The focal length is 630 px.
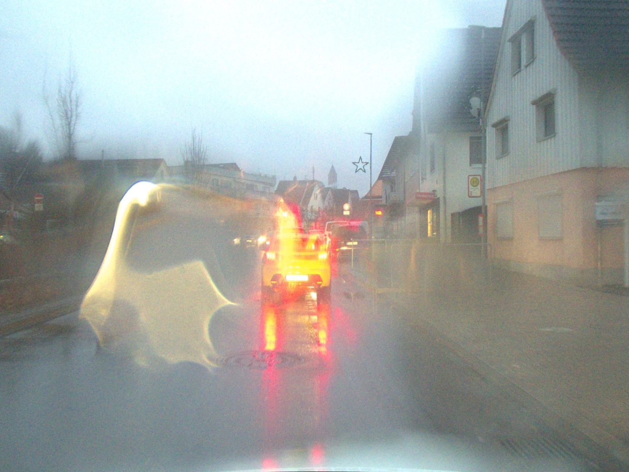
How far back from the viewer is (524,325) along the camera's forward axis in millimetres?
9917

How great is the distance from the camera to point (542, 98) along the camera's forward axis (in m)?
18.1

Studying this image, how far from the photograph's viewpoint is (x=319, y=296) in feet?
48.2

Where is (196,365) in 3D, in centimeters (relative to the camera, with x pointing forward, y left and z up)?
(740, 137, -144)

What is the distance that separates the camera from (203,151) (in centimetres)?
4357

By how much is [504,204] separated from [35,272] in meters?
15.2

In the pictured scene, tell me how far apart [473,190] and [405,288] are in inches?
346

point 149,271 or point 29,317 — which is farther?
point 149,271

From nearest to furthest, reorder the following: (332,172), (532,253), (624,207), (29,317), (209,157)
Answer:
(29,317) → (624,207) → (532,253) → (209,157) → (332,172)

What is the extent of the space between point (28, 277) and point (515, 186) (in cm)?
1504

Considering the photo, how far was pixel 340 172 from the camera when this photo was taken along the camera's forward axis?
58.3m

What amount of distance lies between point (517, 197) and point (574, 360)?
13917mm

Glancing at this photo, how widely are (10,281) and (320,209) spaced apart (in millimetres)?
47189

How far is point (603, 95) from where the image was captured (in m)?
15.7

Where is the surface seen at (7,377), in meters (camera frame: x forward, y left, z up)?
(6.66, 3.22, -1.42)

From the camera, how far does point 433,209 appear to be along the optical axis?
31.8m

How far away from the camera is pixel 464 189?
28.6 meters

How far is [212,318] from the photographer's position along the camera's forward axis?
11.3 metres

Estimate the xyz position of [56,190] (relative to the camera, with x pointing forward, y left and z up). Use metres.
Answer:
(37.47, 15.21, 2.58)

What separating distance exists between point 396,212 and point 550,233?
132 ft

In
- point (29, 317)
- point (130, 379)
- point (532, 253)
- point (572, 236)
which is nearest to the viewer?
point (130, 379)

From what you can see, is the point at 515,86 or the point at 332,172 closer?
the point at 515,86

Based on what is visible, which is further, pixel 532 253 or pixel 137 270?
pixel 137 270
